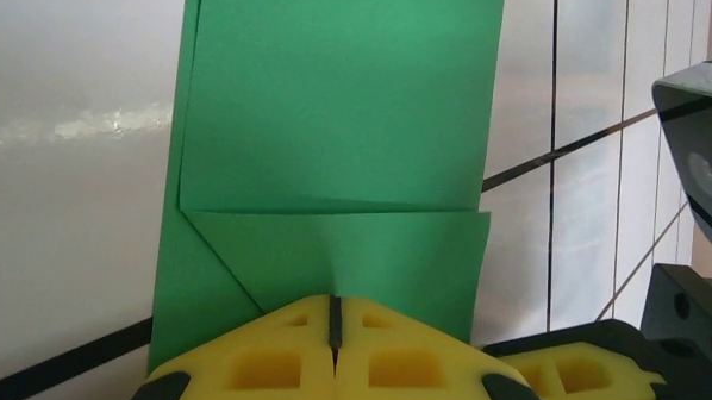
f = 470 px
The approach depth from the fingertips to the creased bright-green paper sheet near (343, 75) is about 0.024 m.
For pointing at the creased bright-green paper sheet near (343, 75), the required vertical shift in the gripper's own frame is up.
